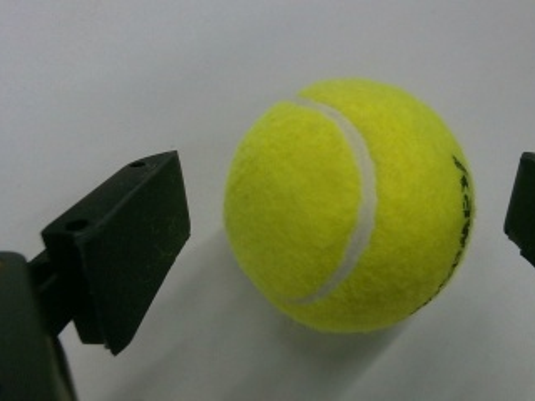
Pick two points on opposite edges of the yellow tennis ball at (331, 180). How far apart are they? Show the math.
Actual span: about 5.7 cm
Opposite edges: (275, 105), (424, 304)
Span in the image = sqrt((424 - 275)^2 + (304 - 105)^2) = 249 px
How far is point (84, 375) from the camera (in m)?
0.105
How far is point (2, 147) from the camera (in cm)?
12.6
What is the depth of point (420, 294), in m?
0.079
